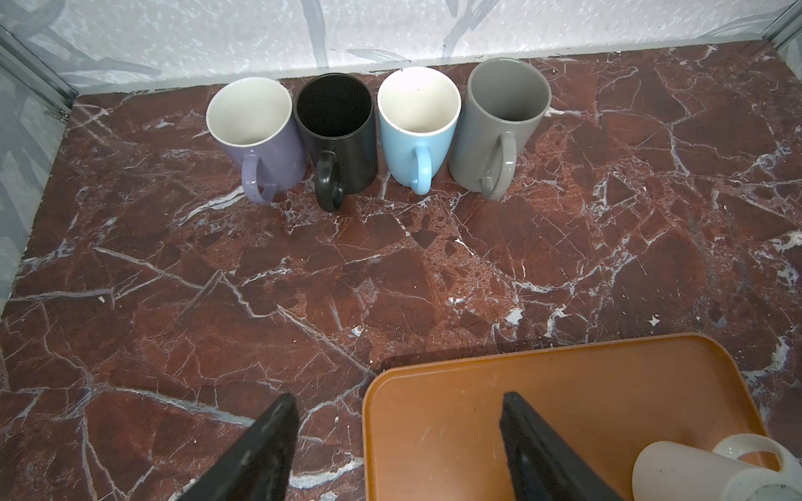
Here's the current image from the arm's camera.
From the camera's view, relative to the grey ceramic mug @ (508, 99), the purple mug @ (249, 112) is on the left.
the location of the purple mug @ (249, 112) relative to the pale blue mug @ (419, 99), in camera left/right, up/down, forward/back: 0.19 meters left, 0.01 meters down and 0.01 meters forward
